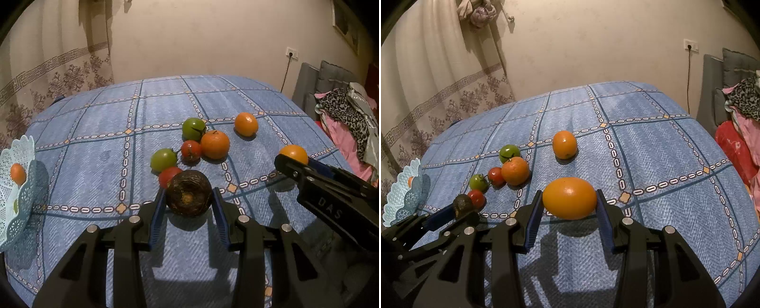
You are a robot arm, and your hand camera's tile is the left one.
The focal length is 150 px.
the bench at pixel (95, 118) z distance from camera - 241 mm
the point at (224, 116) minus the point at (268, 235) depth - 190 mm
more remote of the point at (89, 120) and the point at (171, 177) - the point at (89, 120)
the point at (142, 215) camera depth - 81 mm
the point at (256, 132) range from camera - 224 mm
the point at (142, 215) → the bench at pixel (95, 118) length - 249 mm
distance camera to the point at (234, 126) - 238 mm
